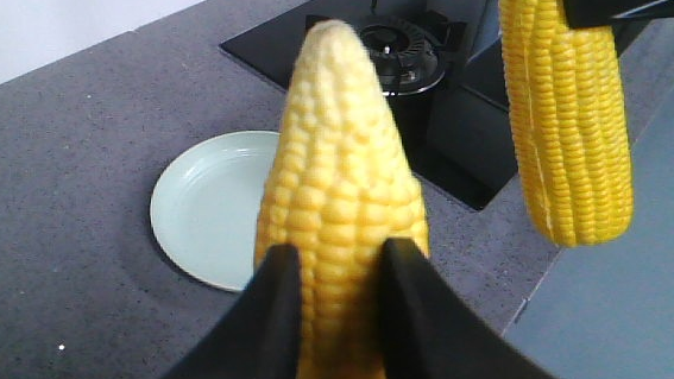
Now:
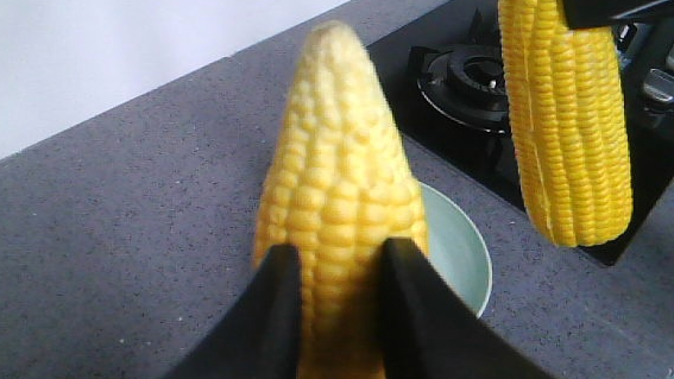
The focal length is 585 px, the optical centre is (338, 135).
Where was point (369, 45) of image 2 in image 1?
[274, 18]
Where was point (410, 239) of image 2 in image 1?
on the gripper
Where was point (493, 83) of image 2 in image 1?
[387, 49]
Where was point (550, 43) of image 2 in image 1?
moved
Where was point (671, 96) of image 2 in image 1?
hidden
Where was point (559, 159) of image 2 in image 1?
moved
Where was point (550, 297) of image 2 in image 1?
hidden
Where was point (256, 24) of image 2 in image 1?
out of view
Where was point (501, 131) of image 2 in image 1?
[392, 93]
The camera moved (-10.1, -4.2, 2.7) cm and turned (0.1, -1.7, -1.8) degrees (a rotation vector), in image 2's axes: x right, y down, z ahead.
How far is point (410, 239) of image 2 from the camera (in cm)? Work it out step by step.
Same point in image 1: it moves with the camera, so can't triangulate
Depth: about 11.4 cm
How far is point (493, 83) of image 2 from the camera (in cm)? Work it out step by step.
Same point in image 1: (387, 49)
Lens distortion: small
Without the rotation = (387, 49) rotated by (-0.1, 1.7, 1.8) degrees = (407, 52)
Disparity in x = 407 - 493 = -86 px
Pixels from centre = 407 - 338 = 69 px
Depth = (focal length * move right - pixels from centre * move ahead) / disparity = (585 * (-10.1) - 69 * 2.7) / (-86) = (-5908.5 - 186.3) / (-86) = -6094.8 / (-86) = 70.9 cm
